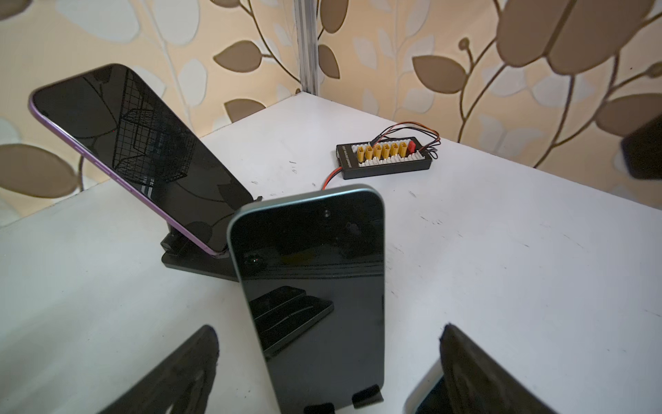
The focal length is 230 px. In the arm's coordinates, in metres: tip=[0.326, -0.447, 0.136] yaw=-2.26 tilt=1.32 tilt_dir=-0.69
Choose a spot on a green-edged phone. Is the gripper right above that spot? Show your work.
Green-edged phone: pixel (311, 286)
Where the gripper would land: (329, 396)
Gap right in the image ≈ -0.009 m
Gap up in the image ≈ 0.025 m
Image right, in the arm's axes = (cos(yaw), sin(yaw)) = (cos(-2.26), sin(-2.26)) = (-0.636, -0.772)
Image up, in the arm's axes = (-sin(yaw), cos(yaw)) = (0.772, -0.636)
Move = gap right × image right + gap up × image up = -0.009 × (-0.636, -0.772) + 0.025 × (0.772, -0.636) = (0.025, -0.009) m
Goal = tip + move = (0.326, -0.447) + (0.025, -0.009) = (0.351, -0.456) m
Distance to move = √(0.025² + (-0.009)²) = 0.027 m
Lined up (within 0.02 m)? 0.027 ≥ 0.02, so no
